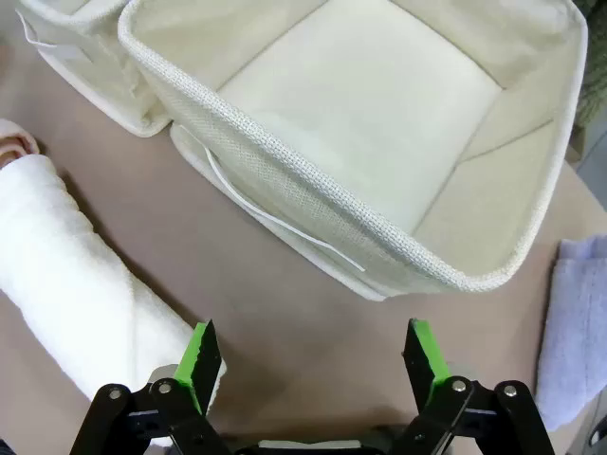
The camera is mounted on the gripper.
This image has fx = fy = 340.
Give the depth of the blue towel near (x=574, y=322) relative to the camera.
That's 23.3 cm.
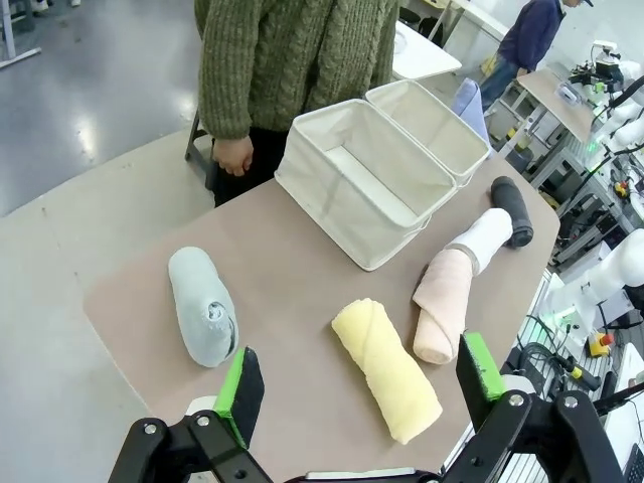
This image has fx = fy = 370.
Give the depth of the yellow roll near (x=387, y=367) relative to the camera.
That's 49.8 cm.
